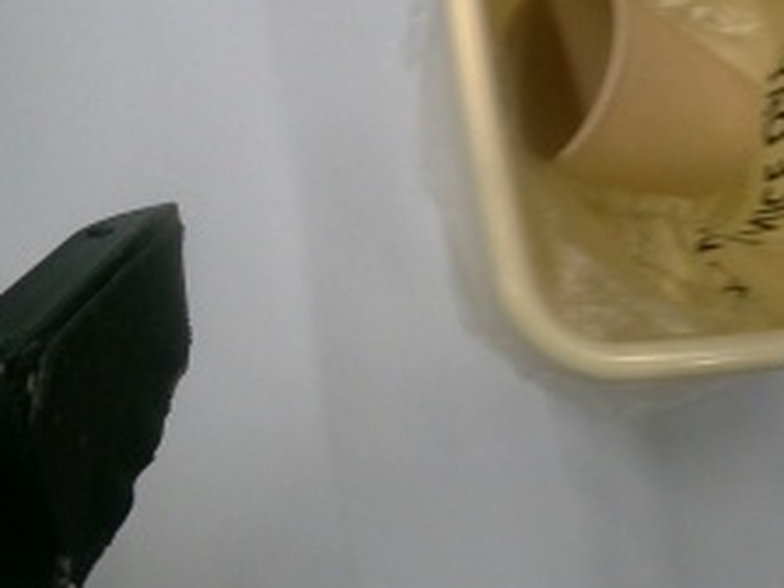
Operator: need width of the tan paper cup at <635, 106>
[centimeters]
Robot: 6
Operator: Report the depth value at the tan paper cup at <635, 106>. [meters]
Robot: 0.24
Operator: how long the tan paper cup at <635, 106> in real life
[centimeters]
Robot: 10
